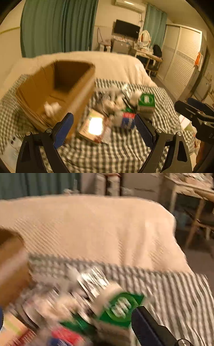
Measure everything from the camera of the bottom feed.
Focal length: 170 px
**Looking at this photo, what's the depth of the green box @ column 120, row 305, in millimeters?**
328 millimeters

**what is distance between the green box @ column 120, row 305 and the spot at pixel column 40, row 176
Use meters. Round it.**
2.39 meters

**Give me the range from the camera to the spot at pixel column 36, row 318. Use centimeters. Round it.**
33 centimeters

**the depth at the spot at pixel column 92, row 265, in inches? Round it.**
19 inches

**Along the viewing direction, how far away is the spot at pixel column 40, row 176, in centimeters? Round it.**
213 centimeters

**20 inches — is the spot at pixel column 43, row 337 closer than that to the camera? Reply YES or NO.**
YES

